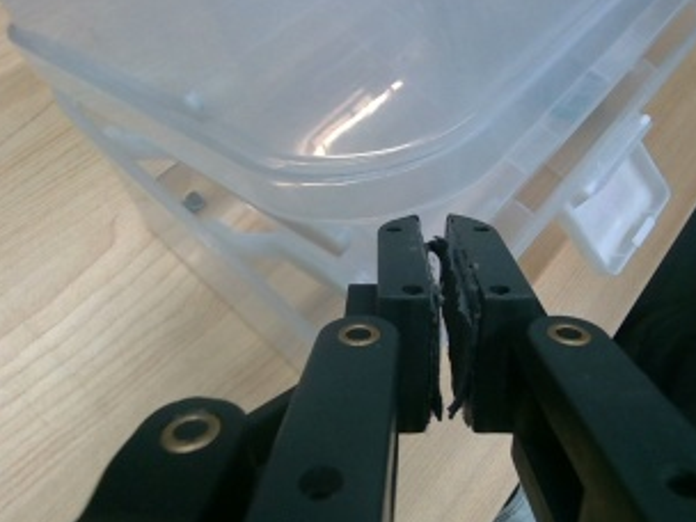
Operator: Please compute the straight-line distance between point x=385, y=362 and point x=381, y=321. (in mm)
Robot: 11 mm.
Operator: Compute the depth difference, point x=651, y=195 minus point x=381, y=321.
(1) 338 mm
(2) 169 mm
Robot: 2
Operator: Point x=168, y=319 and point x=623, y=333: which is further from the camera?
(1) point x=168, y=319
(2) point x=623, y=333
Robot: 2
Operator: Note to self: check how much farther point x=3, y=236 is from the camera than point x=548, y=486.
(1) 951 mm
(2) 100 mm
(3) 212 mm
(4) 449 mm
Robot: 3
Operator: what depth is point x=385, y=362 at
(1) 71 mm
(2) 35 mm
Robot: 1
